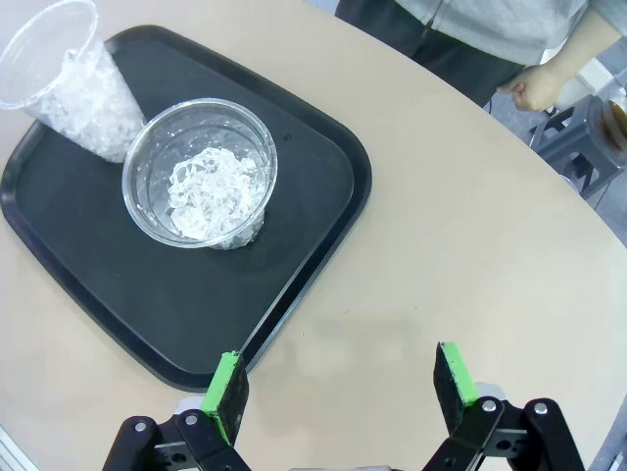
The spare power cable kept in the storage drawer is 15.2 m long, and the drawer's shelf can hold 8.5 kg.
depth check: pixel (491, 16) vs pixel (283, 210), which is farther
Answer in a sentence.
Between pixel (491, 16) and pixel (283, 210), the more distant from the lens is pixel (491, 16).
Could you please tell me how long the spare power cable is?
The spare power cable is 15.2 m long.
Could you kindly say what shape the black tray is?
Rectangular with rounded corners
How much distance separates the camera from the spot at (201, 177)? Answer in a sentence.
The z-distance from the camera to the spot at (201, 177) is 23.1 centimeters.
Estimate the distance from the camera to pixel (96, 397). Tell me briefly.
The range from the camera to pixel (96, 397) is 25.8 centimeters.
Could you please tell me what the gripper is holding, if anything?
Nothing
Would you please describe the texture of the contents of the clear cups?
The contents look like a loose pile of clear, jagged pieces.
